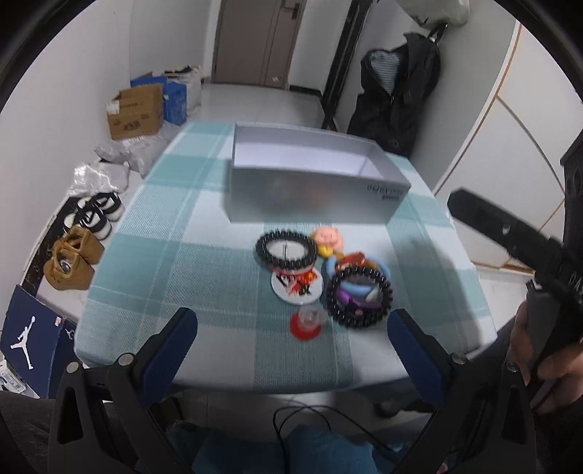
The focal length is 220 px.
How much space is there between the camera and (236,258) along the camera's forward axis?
0.19m

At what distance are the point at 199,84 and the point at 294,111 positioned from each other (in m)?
0.80

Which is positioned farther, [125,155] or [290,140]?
[125,155]

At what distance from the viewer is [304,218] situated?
0.738ft

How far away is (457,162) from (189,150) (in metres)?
0.56

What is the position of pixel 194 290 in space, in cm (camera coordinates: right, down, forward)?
(-7.5, 3.3, 16.2)

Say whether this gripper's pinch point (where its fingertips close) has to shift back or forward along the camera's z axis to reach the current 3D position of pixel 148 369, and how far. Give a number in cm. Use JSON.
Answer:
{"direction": "back", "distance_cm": 7.4}

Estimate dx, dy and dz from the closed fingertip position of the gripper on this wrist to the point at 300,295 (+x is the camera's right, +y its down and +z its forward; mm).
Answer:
(8, 1, 40)

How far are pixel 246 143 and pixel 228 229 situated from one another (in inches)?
4.41

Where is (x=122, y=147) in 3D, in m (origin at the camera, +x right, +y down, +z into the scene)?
(-0.786, -0.472, 0.749)

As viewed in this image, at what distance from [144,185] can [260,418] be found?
601mm

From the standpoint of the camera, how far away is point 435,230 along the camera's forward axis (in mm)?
276

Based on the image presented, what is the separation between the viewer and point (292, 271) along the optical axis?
17.5 centimetres

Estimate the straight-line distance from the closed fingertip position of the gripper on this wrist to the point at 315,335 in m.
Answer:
0.04

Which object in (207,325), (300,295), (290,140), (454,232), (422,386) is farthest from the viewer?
(454,232)

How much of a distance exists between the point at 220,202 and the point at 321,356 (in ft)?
0.58

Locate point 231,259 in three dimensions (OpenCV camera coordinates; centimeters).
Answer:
(-5.1, 0.9, 18.7)

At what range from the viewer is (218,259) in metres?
0.18

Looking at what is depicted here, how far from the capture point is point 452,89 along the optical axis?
34.4 cm

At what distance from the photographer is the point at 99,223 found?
56.4cm

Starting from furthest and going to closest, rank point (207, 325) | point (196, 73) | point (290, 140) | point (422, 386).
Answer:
point (196, 73) > point (290, 140) > point (207, 325) > point (422, 386)

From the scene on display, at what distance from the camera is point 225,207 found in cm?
22.3

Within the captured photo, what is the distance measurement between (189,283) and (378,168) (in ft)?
0.83

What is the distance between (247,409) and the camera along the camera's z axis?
0.49 metres

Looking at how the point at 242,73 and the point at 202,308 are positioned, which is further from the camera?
the point at 242,73

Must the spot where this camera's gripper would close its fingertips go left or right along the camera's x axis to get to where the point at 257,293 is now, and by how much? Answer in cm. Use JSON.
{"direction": "left", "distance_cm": 2.6}
